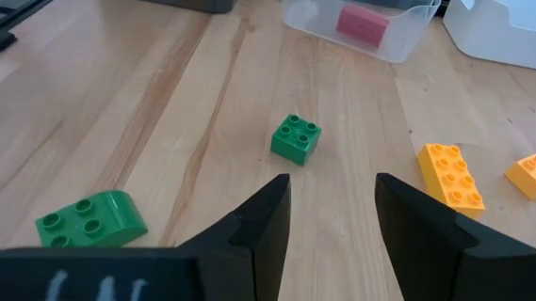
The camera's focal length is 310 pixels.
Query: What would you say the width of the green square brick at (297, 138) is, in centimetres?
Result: 3.2 centimetres
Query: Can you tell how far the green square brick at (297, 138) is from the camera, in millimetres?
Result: 230 millimetres
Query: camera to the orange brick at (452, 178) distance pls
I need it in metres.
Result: 0.230 metres
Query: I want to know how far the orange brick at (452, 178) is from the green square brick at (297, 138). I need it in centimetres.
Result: 12.1 centimetres
